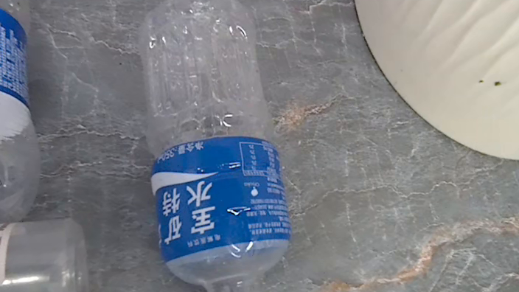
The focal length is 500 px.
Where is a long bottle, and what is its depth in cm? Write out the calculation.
Position in the image: (218, 185)
Edge pixels: (152, 182), (279, 163)
Apparent span = sqrt((279 - 152)**2 + (182 - 163)**2) = 128 px
Actual span ~ 5.9 cm
Depth = focal length * actual span / apparent span = 500 * 5.9 / 128 = 23.0 cm
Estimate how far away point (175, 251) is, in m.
0.219
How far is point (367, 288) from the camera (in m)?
0.288
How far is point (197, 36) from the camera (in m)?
0.238
